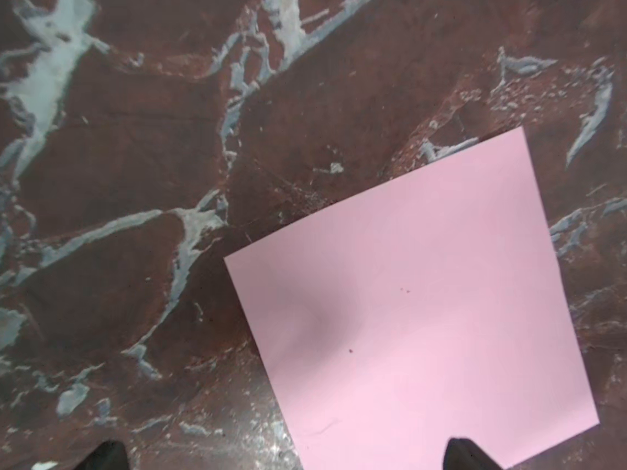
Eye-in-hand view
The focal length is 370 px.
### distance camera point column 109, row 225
approximately 12.3 cm

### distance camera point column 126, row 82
approximately 12.2 cm

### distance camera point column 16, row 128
approximately 11.6 cm

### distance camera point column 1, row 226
approximately 11.7 cm

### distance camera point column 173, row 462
approximately 13.1 cm

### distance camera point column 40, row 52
approximately 11.7 cm

